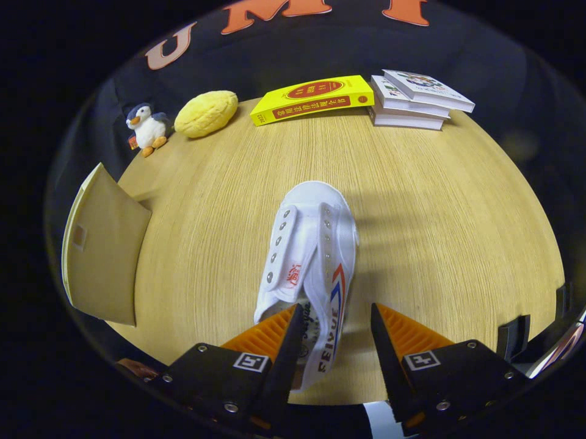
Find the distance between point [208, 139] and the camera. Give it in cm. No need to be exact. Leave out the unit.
41
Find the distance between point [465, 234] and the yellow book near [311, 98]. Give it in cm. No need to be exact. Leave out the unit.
37
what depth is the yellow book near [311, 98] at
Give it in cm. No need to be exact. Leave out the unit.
32
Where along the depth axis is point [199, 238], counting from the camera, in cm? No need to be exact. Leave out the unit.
27
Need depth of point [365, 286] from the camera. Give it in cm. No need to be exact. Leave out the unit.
19
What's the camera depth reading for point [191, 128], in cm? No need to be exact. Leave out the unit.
38
